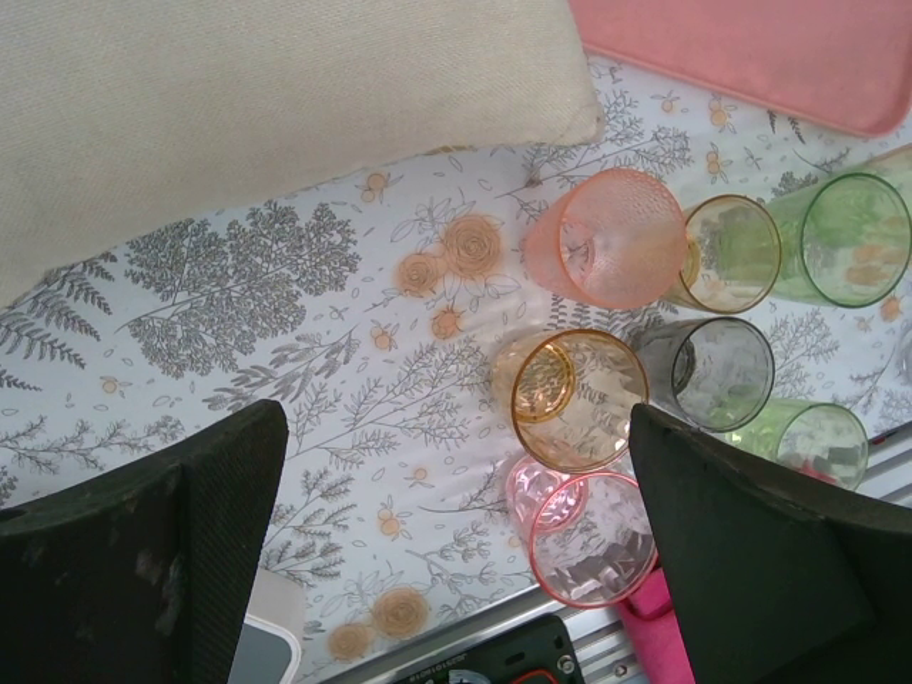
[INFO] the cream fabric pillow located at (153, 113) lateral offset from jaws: 13 cm to the left.
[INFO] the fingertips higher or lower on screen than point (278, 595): Higher.
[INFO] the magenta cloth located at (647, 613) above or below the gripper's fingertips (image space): Below.
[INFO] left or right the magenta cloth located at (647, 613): Right.
